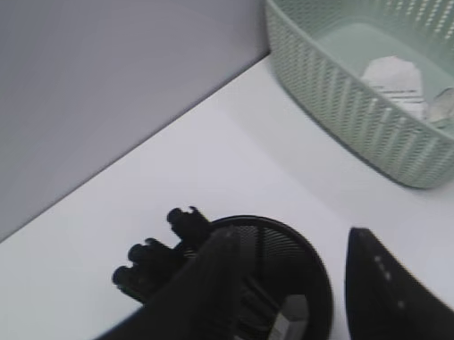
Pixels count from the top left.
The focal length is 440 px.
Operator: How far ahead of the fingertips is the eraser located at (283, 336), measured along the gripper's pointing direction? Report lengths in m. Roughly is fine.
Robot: 0.05 m
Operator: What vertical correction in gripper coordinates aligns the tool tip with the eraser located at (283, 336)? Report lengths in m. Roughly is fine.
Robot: down: 0.07 m
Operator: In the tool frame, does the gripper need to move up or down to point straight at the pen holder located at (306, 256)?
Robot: down
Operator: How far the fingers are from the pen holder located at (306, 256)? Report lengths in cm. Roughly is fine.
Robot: 9 cm
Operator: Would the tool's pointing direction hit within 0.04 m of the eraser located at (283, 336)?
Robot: no
